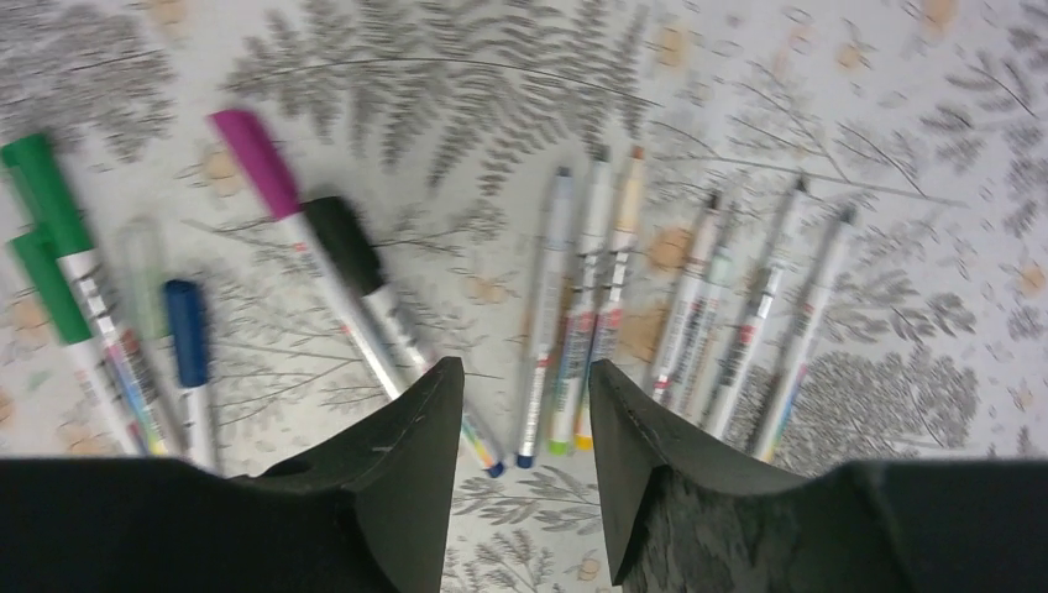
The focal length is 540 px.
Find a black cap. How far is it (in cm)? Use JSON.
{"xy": [333, 219], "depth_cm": 19.9}
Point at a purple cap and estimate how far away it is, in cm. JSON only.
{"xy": [237, 124], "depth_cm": 18.7}
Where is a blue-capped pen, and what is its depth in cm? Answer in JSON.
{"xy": [183, 295], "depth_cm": 19.8}
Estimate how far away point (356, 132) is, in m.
0.201
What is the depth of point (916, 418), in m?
0.275
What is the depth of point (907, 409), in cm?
27.2
